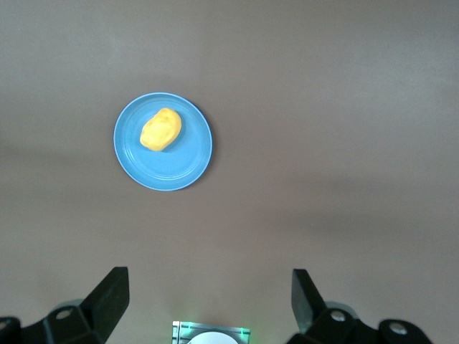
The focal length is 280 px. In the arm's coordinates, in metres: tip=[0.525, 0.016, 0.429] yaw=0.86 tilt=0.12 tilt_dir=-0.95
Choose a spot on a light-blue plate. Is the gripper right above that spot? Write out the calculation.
Light-blue plate: at (171, 168)
Where the gripper would land: (229, 154)
Error right in the picture ≈ -0.126 m
Error up in the picture ≈ -0.029 m
Picture right, in the arm's axes = (cos(yaw), sin(yaw)) = (cos(0.86), sin(0.86)) = (0.652, 0.758)
Picture up, in the arm's axes = (-sin(yaw), cos(yaw)) = (-0.758, 0.652)
Move = error right * picture right + error up * picture up = -0.126 * (0.652, 0.758) + (-0.029) * (-0.758, 0.652) = (-0.060, -0.114) m
Goal = tip + move = (0.525, 0.016) + (-0.060, -0.114) = (0.465, -0.098) m
Distance to move = sqrt((-0.060)^2 + (-0.114)^2) = 0.129 m
Lined up (within 0.02 m)? 0.129 >= 0.02, so no
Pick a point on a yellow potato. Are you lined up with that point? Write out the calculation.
Yellow potato: at (160, 132)
Where the gripper would land: (229, 154)
Error right in the picture ≈ -0.130 m
Error up in the picture ≈ 0.053 m
Picture right, in the arm's axes = (cos(yaw), sin(yaw)) = (cos(0.86), sin(0.86)) = (0.652, 0.758)
Picture up, in the arm's axes = (-sin(yaw), cos(yaw)) = (-0.758, 0.652)
Move = error right * picture right + error up * picture up = -0.130 * (0.652, 0.758) + 0.053 * (-0.758, 0.652) = (-0.125, -0.064) m
Goal = tip + move = (0.525, 0.016) + (-0.125, -0.064) = (0.400, -0.048) m
Distance to move = sqrt((-0.125)^2 + (-0.064)^2) = 0.140 m
Lined up (within 0.02 m)? 0.140 >= 0.02, so no
